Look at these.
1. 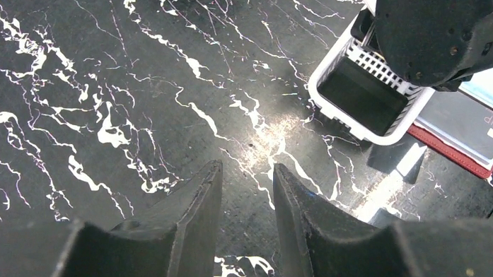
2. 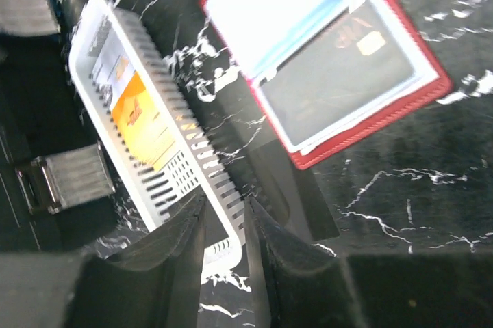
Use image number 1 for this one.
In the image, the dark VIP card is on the right.
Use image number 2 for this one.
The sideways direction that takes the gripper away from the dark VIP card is left.
